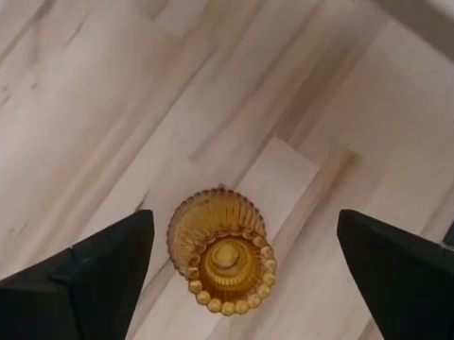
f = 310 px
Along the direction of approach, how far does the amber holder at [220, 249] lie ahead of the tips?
3 centimeters
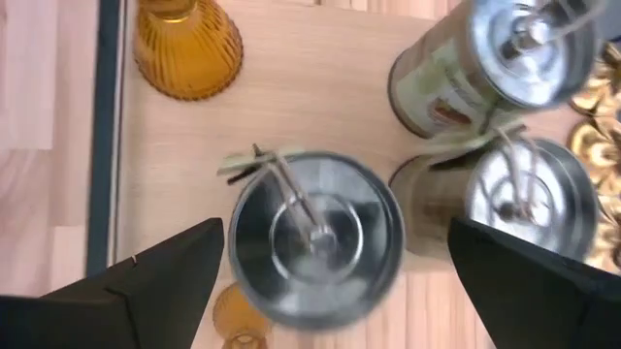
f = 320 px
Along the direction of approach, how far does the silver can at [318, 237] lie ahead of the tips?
2 centimeters
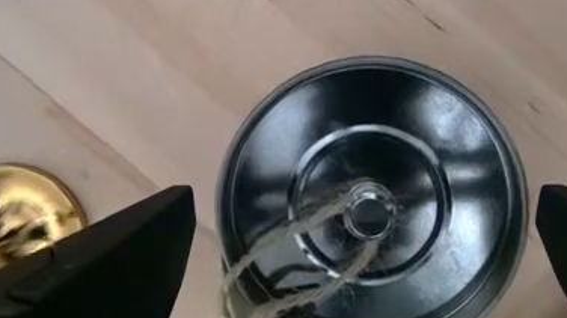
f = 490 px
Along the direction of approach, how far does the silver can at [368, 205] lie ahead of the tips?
1 centimeter
